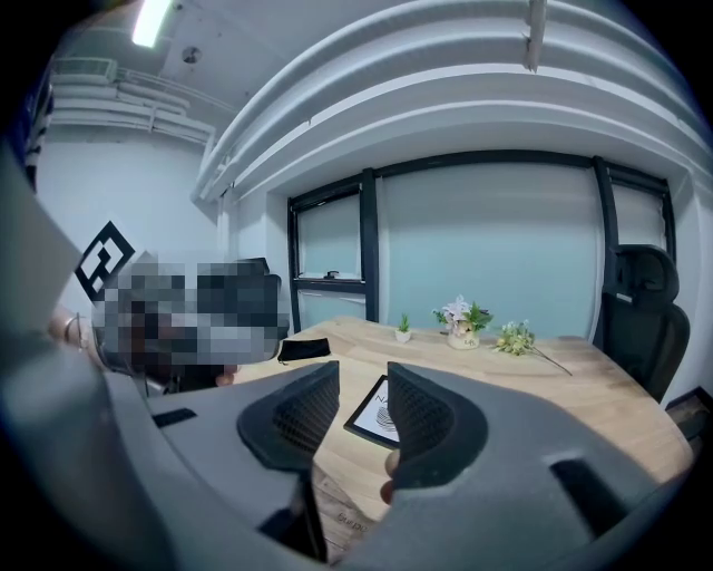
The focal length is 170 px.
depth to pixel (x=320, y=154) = 101.7 cm
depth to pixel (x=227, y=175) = 122.0 cm
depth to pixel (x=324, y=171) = 112.6 cm
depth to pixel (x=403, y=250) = 116.5 cm
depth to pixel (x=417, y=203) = 106.9 cm
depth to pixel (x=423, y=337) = 70.3 cm
